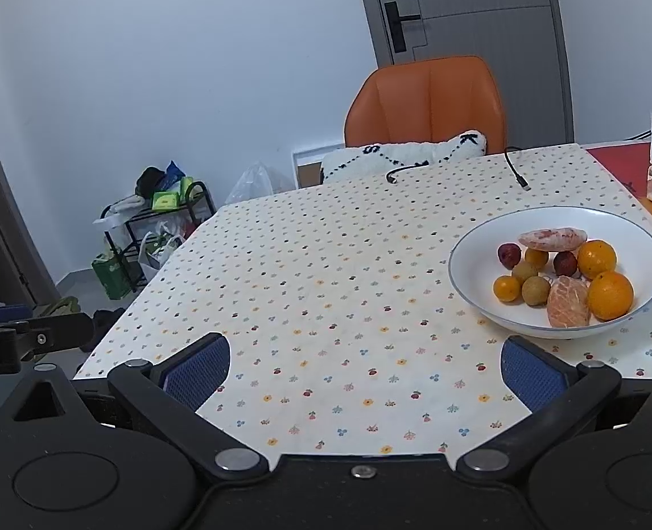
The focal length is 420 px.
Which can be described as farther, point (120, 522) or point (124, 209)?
point (124, 209)

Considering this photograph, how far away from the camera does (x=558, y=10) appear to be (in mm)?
1468

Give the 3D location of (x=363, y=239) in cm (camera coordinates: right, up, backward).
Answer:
(5.0, 3.4, -56.4)

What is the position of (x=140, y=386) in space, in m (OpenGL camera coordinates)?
(-0.039, -0.025, -0.080)

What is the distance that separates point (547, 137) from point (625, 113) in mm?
638

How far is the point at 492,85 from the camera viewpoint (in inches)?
37.95

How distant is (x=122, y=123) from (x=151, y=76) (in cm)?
32.8

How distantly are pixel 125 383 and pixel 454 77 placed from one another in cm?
118.6

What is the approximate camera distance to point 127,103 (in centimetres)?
201.9

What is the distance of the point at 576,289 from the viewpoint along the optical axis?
1.061 feet

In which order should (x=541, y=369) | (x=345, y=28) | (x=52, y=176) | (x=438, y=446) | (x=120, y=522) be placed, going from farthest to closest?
(x=52, y=176)
(x=345, y=28)
(x=438, y=446)
(x=541, y=369)
(x=120, y=522)

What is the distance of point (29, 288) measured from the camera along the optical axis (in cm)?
260.7

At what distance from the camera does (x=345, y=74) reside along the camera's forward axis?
182.0 centimetres

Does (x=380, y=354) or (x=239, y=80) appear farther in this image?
(x=239, y=80)

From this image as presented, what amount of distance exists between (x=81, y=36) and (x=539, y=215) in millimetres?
2473

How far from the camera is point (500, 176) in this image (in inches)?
24.74

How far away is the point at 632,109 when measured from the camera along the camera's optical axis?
1.111 m

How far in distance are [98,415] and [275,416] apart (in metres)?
0.268

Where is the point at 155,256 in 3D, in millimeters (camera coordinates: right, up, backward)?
(-834, 32, -1963)

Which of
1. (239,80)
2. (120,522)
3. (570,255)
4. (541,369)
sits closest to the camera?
(120,522)

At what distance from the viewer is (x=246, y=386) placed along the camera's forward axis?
0.375 metres

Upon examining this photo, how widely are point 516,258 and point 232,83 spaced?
6.107ft

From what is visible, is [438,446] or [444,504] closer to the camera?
[444,504]
